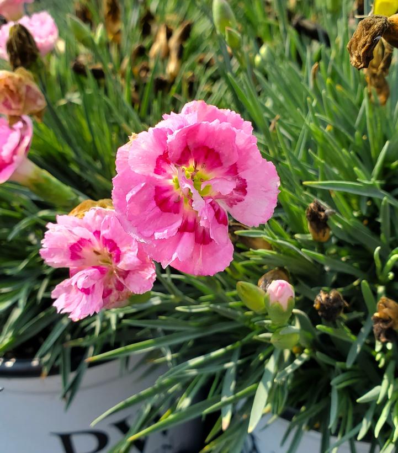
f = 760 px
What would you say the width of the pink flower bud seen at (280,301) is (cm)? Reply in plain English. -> About 0.7 cm.
